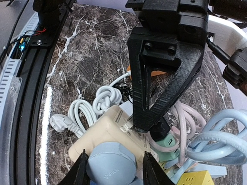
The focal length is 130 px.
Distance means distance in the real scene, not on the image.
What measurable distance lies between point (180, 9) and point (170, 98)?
0.214ft

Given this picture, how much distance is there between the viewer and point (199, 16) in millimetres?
64

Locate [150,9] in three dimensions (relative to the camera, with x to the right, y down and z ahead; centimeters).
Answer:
(2.1, -5.7, 7.7)

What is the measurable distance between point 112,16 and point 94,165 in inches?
18.83

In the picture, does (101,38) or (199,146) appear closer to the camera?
(199,146)

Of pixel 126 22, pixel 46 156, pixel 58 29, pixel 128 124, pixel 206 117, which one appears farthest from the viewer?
pixel 126 22

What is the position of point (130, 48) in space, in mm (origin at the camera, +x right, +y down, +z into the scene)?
(9, -39, 110)

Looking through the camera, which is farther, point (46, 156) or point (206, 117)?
point (206, 117)

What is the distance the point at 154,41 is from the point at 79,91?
217mm

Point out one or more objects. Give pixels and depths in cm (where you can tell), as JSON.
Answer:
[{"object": "mint-green adapter", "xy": [167, 144], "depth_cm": 18.0}, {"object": "pink cable", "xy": [186, 115]}, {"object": "pale-blue plug", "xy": [111, 167], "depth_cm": 7.7}, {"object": "beige power strip", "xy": [110, 129], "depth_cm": 9.4}]

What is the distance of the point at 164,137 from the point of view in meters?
0.180

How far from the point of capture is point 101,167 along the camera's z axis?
7.8cm

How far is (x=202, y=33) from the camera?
0.223ft

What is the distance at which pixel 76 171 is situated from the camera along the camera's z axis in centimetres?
6.7

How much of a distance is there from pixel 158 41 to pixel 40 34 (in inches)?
13.62

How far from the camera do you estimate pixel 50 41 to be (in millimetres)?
297

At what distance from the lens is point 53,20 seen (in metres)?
0.300

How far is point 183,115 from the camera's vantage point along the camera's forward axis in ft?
0.435
